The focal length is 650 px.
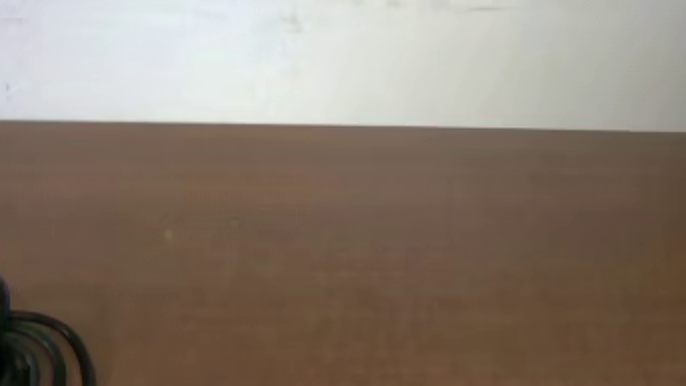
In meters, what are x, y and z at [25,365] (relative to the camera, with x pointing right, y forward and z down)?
(-0.157, 0.344, 0.086)

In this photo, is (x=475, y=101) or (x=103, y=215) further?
(x=475, y=101)

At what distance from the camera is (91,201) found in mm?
519

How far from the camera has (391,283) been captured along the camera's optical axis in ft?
1.34

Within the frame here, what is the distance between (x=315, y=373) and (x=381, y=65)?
33.5 centimetres

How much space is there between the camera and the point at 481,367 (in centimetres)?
33.9

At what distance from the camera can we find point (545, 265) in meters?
0.42

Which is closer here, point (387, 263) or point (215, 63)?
point (387, 263)

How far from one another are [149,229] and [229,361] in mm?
158

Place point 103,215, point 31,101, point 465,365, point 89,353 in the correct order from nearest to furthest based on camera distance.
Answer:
point 465,365
point 89,353
point 103,215
point 31,101

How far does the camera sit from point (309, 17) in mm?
585

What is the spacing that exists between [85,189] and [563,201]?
14.71 inches

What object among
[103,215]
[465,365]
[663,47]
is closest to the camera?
[465,365]

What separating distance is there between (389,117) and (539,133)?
0.476ft

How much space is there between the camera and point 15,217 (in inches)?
19.75

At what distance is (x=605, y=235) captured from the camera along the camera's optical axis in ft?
1.47

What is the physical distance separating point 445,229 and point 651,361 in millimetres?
174

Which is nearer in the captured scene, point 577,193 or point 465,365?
point 465,365

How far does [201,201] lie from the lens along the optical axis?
51.4 cm

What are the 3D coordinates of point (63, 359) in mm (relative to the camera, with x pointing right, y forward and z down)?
(-146, 363, 88)

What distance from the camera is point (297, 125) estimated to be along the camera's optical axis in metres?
0.64

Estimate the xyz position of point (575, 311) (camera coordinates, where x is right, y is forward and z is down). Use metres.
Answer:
(0.140, 0.375, 0.071)

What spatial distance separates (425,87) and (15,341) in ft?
1.28
